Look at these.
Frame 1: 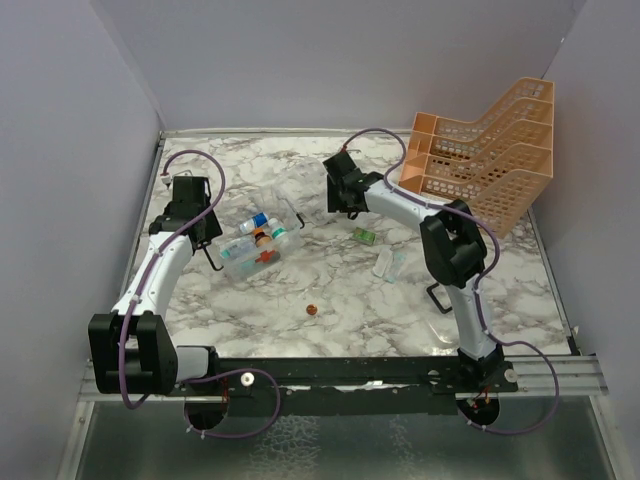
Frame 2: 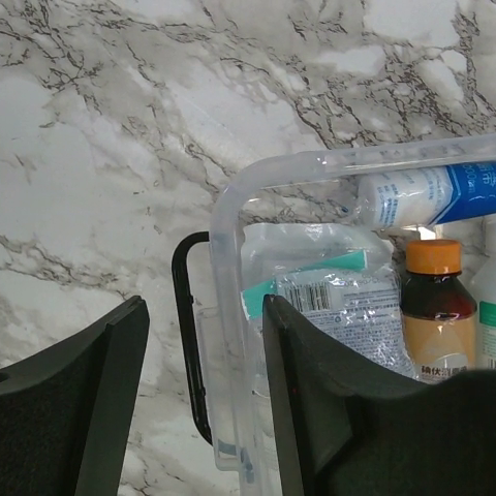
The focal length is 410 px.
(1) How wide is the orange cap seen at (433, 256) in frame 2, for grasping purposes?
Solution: The width of the orange cap seen at (433, 256) in frame 2 is 2.0 centimetres.
